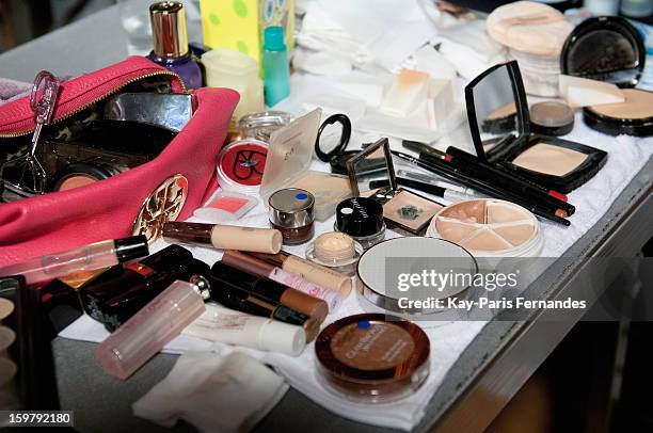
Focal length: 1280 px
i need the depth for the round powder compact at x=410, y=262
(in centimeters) Roughly 90.8 cm
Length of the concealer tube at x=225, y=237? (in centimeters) Roughly 8.7 cm
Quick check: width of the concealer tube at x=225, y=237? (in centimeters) Roughly 1.7 cm
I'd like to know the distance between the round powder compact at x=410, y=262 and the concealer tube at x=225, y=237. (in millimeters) Roughly 137 mm
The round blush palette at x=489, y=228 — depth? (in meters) Roughly 0.950 m
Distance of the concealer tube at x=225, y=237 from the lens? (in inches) Roughly 36.8 in
